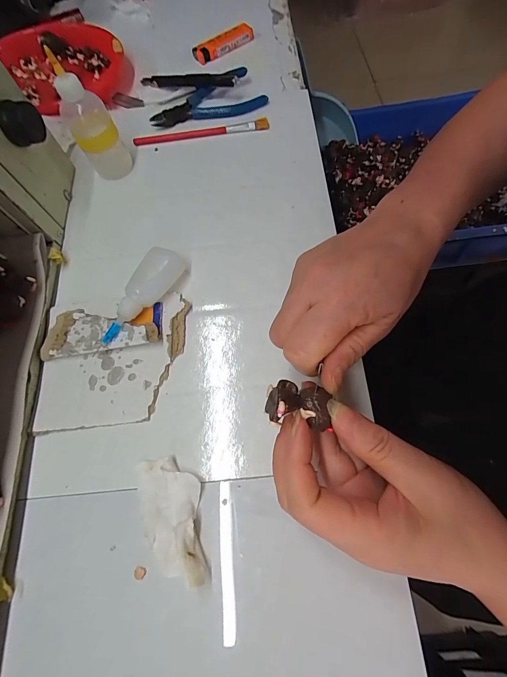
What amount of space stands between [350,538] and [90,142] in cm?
36.7

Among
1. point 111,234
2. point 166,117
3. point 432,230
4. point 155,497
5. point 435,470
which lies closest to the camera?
point 435,470

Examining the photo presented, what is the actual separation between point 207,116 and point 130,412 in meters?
0.313

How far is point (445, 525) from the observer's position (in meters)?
0.163

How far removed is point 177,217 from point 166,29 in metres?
0.321

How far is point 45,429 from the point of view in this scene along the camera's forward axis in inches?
10.38

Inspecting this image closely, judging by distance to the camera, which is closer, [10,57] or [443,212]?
[443,212]

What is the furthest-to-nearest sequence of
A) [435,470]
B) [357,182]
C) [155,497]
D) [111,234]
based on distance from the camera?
1. [357,182]
2. [111,234]
3. [155,497]
4. [435,470]

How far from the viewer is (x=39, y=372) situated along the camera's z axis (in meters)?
0.278

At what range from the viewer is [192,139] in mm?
355

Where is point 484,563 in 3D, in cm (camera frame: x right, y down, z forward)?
(11.3, 10.9, 16.5)

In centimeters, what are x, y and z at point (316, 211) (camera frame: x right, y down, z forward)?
(6.1, -12.3, 31.7)

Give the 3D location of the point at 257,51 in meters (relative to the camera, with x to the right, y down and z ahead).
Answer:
(0.005, -0.355, 0.405)

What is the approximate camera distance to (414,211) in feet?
0.701

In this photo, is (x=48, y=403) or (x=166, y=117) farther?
(x=166, y=117)

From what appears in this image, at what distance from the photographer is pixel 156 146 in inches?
14.07

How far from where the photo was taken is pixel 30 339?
0.280m

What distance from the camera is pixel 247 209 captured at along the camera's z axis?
1.055ft

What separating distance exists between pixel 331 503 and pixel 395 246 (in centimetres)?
14.8

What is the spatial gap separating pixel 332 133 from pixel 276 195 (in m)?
0.580

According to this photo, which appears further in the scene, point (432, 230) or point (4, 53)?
point (4, 53)

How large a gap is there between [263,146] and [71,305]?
0.796 ft

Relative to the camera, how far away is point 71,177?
13.60 inches
